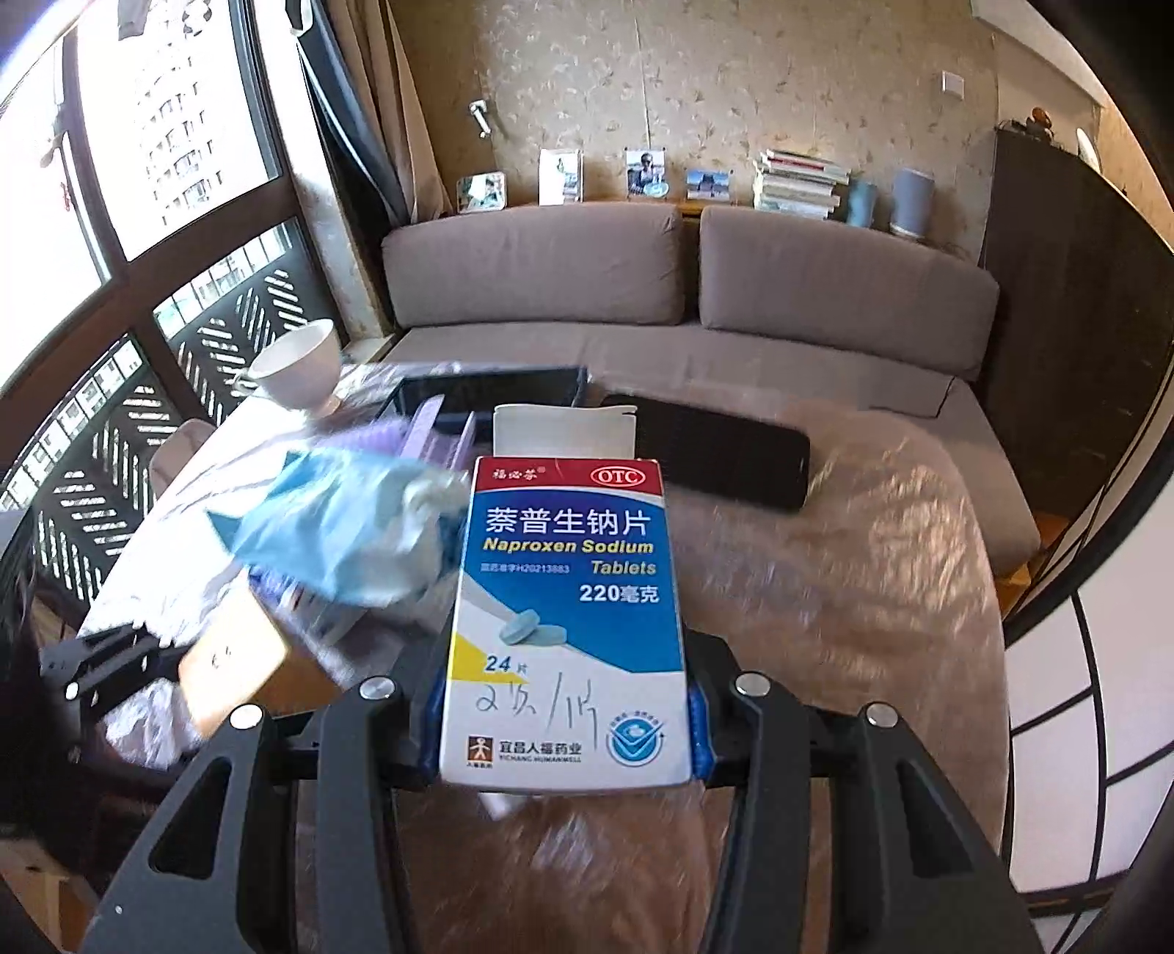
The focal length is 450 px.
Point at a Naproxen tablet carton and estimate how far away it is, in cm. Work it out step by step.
Pixel: (569, 624)
Endpoints: (454, 613), (678, 613)
Apparent span = 678 - 454 = 224 px
True span ≈ 4.2 cm
Depth = focal length * true span / apparent span = 450 * 4.2 / 224 = 8.4 cm
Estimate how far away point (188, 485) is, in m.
0.354
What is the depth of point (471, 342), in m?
1.267
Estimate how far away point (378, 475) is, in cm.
17.0
